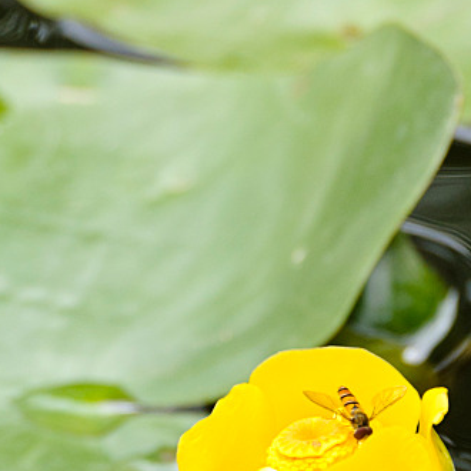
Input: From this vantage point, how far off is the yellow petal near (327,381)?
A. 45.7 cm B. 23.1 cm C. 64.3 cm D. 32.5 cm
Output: D
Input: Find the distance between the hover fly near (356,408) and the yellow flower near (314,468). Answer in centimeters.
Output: 1.3 cm
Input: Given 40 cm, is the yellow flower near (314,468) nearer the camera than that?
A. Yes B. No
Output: A
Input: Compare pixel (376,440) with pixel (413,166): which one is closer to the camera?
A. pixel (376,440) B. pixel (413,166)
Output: A
